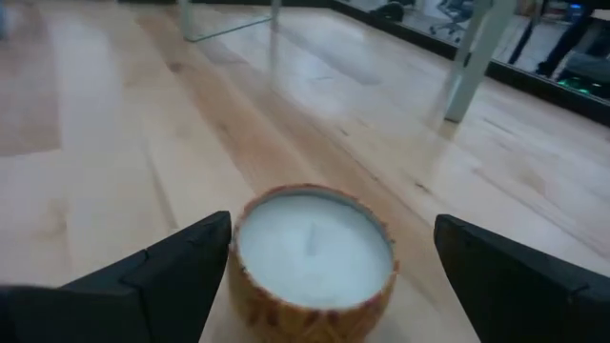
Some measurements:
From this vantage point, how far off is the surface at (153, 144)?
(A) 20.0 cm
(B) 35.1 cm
A

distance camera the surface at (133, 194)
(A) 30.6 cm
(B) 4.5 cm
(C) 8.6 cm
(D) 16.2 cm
D

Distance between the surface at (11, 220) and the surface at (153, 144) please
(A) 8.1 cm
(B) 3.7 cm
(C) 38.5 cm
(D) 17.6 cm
A

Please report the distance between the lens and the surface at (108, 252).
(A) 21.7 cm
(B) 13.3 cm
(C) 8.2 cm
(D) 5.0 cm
B

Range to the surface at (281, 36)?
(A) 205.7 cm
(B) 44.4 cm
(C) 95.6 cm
B

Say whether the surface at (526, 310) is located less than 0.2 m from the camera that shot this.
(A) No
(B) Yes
B

